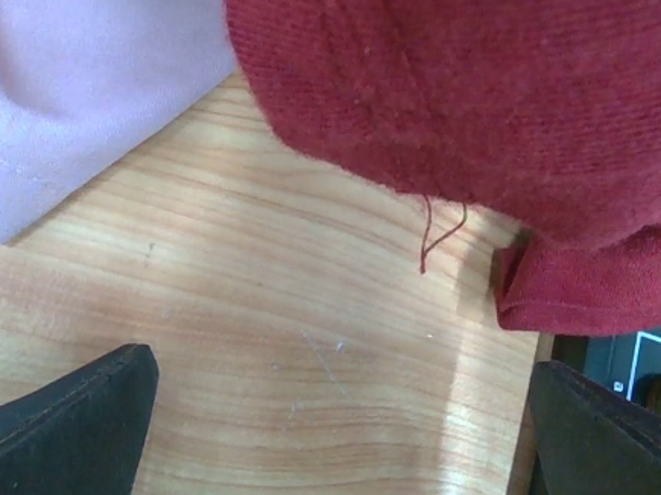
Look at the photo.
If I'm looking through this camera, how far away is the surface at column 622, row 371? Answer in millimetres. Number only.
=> 171
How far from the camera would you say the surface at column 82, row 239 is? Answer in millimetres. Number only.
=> 153
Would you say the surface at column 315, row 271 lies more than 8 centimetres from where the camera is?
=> yes
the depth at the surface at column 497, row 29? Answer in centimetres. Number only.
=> 4.1
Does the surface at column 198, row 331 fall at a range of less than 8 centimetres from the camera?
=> no
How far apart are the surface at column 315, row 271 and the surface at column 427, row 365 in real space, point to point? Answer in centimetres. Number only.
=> 3.9
